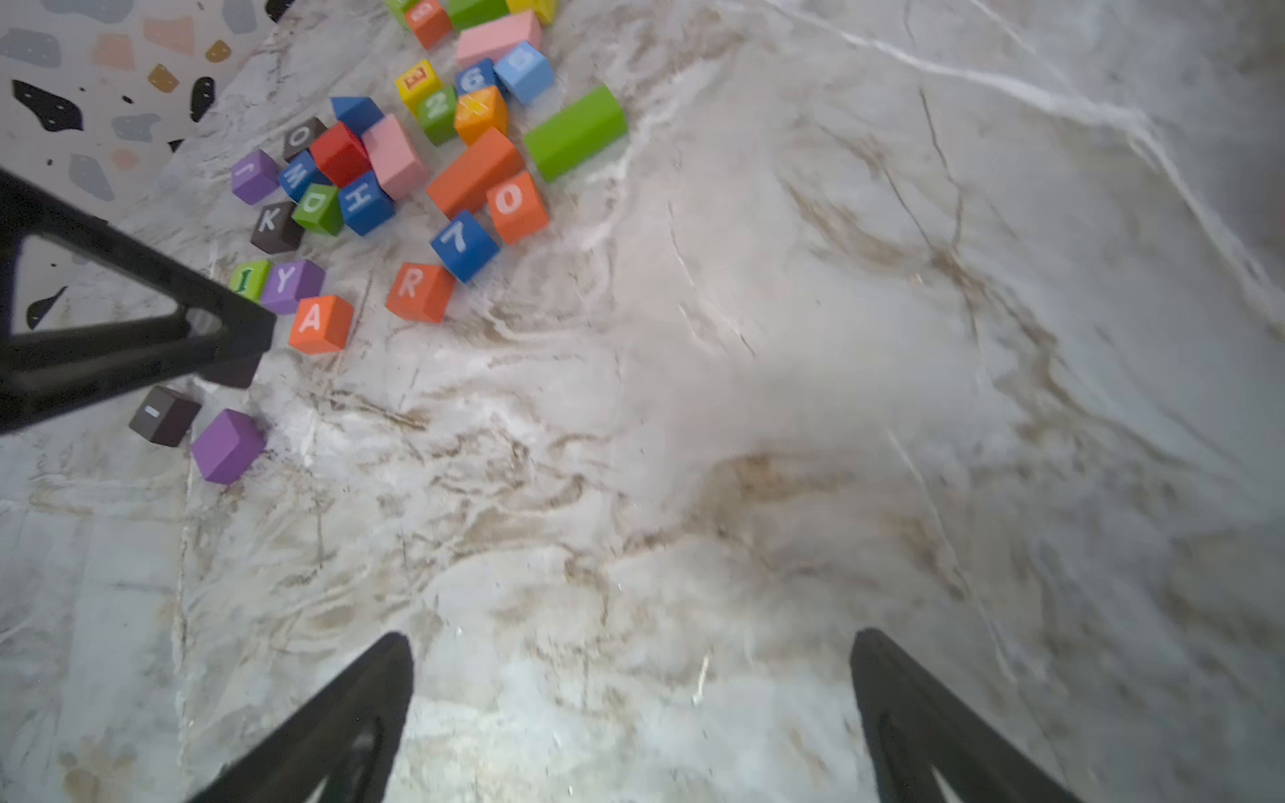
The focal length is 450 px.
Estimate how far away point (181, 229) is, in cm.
38.0
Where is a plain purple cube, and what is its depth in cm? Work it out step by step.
Position in the image: (229, 444)
Opposite edges: (206, 428), (248, 467)
Apparent size = √((248 − 206)² + (467 − 428)²) = 57 px
True size ≈ 3.3 cm
Depth = focal length × true size ÷ apparent size = 450 × 3.3 ÷ 57 = 26.1 cm
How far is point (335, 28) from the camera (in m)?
0.42
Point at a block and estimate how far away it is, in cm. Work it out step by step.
Position in the image: (323, 319)
Opposite edges: (314, 354), (329, 296)
Apparent size = √((329 − 314)² + (354 − 296)²) = 60 px
True size ≈ 3.5 cm
Depth = focal length × true size ÷ apparent size = 450 × 3.5 ÷ 60 = 26.2 cm
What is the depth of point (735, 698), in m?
0.17
